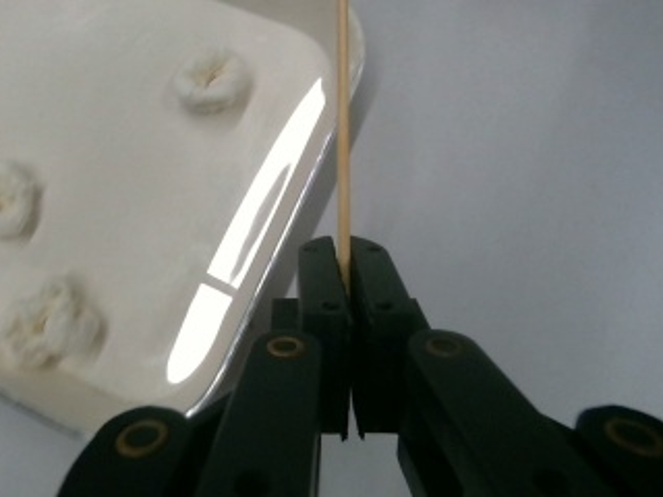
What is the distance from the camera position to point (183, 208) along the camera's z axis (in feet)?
0.463

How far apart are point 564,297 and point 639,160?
52 millimetres

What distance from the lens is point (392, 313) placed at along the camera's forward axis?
0.239 feet

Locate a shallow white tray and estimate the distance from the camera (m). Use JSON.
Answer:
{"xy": [110, 208], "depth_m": 0.140}

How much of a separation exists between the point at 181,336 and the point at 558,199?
0.412ft

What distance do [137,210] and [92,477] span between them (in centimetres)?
10.6

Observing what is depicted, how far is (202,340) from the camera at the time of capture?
0.437ft

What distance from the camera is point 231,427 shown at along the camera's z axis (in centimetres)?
5.2

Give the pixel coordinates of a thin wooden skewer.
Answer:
(344, 125)

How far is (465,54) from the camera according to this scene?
15.9 cm

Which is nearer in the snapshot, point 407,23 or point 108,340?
point 108,340

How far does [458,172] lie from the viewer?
5.89 inches

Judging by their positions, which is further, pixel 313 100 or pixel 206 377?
pixel 313 100

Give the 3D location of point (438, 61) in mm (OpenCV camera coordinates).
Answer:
(36, -64, 158)

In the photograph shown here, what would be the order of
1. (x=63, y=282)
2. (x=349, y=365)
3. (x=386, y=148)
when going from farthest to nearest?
(x=386, y=148), (x=63, y=282), (x=349, y=365)

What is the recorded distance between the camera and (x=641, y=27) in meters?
0.162

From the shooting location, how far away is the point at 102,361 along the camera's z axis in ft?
0.427

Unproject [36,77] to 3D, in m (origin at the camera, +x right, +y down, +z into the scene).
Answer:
(-0.104, -0.060, 0.148)

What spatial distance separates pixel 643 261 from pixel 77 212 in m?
0.178
